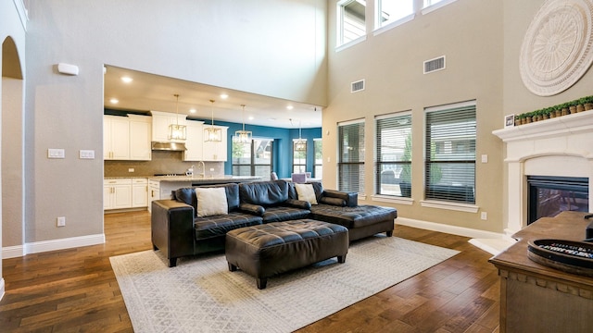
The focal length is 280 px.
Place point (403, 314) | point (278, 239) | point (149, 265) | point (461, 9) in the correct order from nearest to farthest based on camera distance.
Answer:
point (403, 314) → point (278, 239) → point (149, 265) → point (461, 9)

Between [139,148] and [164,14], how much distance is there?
388 centimetres

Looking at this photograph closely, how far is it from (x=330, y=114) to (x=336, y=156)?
3.42 ft

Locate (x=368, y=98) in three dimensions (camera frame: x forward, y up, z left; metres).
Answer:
(5.88, 1.43, -1.51)

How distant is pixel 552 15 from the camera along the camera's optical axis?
3.29m

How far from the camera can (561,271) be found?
2.92 feet

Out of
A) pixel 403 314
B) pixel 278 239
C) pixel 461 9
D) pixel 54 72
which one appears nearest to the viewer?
pixel 403 314

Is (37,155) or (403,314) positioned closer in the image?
(403,314)

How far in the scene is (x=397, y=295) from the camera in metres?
2.41

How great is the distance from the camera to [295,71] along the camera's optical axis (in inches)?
241

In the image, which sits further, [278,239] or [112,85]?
[112,85]

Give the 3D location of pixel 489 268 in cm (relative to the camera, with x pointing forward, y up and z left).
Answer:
(301, -110, -208)

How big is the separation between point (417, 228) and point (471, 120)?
2028 mm

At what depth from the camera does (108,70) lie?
421cm

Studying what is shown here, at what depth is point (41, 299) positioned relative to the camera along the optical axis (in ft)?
7.58

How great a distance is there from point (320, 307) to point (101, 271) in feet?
7.70

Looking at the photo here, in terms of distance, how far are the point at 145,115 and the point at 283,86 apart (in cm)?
425

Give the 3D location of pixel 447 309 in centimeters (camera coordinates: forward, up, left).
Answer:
(218, -111, -118)

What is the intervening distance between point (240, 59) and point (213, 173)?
4.63 metres

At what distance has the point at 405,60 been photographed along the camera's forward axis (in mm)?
5246

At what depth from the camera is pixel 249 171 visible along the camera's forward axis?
10.4 metres

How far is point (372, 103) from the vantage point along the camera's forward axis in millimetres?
5789
